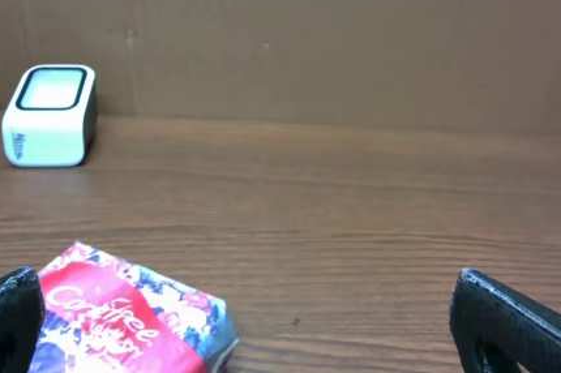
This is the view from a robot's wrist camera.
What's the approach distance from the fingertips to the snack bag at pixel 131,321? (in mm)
95 mm

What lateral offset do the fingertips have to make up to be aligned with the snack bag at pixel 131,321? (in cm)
6.2 cm left

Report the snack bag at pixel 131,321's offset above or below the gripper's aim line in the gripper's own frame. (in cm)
11.6 cm down

